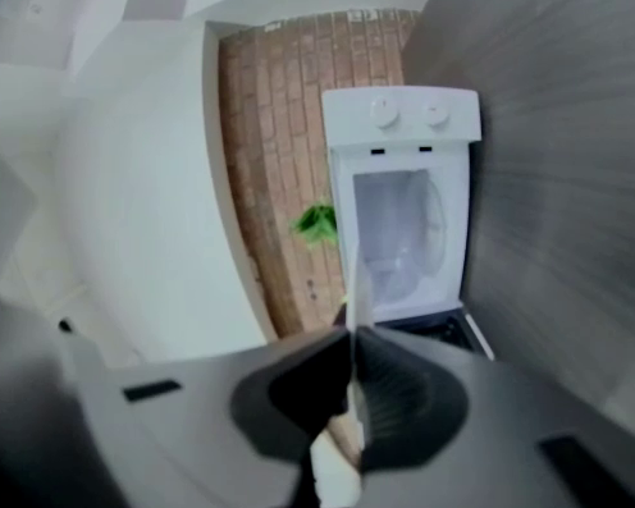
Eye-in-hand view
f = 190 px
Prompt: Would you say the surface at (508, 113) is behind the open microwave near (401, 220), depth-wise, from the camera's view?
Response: No.

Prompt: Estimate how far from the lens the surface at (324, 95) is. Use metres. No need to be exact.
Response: 0.21

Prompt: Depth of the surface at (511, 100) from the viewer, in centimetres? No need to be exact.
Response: 12

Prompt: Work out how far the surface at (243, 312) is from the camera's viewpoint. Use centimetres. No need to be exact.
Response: 79

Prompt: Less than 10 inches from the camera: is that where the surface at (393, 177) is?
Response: No.

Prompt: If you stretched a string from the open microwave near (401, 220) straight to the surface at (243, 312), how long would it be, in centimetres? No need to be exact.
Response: 71

